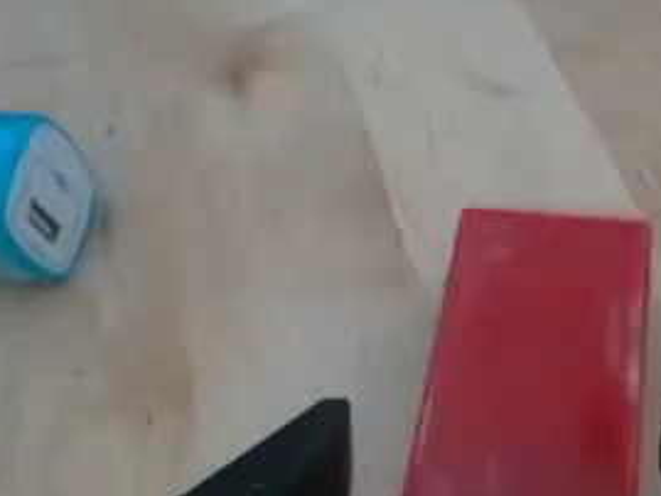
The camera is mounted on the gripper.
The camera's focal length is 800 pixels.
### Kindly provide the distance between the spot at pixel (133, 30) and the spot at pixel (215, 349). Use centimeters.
~9.3 cm

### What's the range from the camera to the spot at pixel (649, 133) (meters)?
~0.156 m

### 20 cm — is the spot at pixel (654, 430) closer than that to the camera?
Yes

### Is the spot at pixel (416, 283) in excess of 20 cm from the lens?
No

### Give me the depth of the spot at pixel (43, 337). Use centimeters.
~15.7 cm

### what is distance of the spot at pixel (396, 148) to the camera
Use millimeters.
~166 mm

